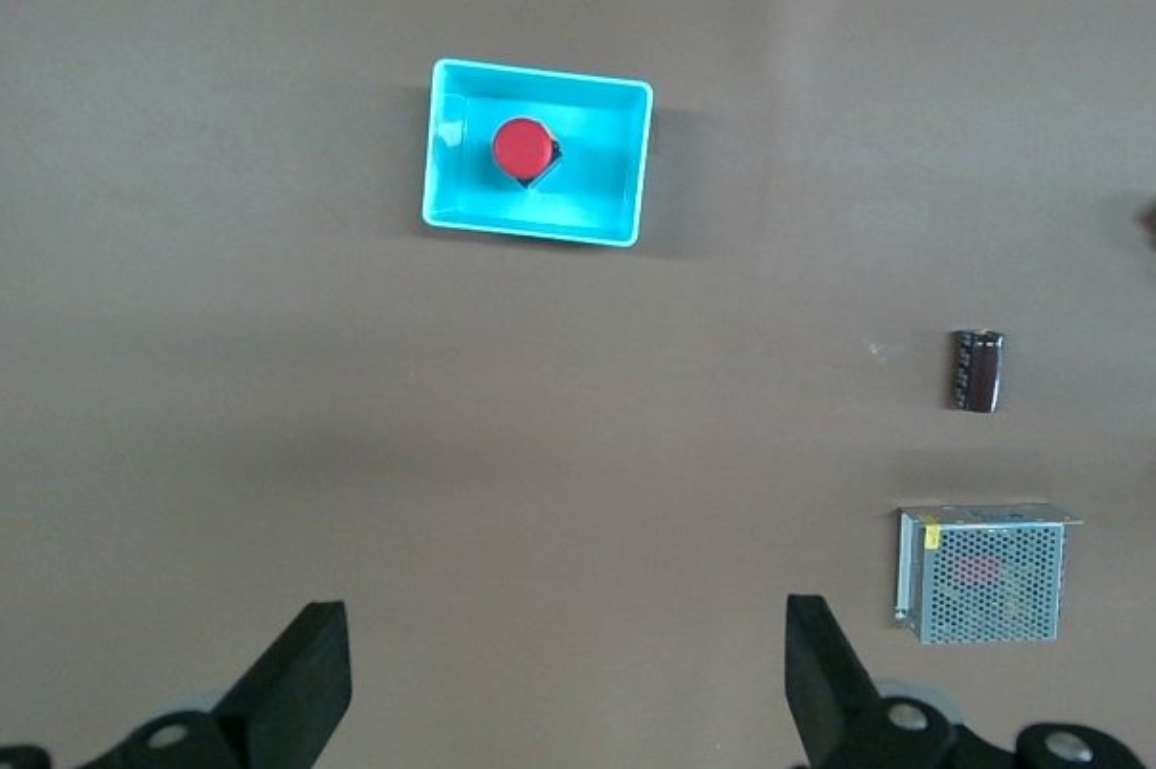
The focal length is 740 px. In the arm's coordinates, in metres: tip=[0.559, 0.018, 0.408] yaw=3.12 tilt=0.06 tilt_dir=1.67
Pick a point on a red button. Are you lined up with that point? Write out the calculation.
Red button: pixel (521, 144)
Spot straight below the gripper: (601, 338)
Offset right in the image ≈ -0.047 m
Offset up in the image ≈ 0.140 m
Image right, in the arm's axes = (cos(yaw), sin(yaw)) = (cos(3.12), sin(3.12)) = (-1.000, 0.022)
Image up, in the arm's axes = (-sin(yaw), cos(yaw)) = (-0.022, -1.000)
Move = offset right × image right + offset up × image up = -0.047 × (-1.000, 0.022) + 0.140 × (-0.022, -1.000) = (0.044, -0.141) m
New position = tip + move = (0.559, 0.018) + (0.044, -0.141) = (0.603, -0.123) m
Distance to move = √(0.044² + (-0.141)²) = 0.148 m
Lined up (within 0.02 m)? 0.148 ≥ 0.02, so no
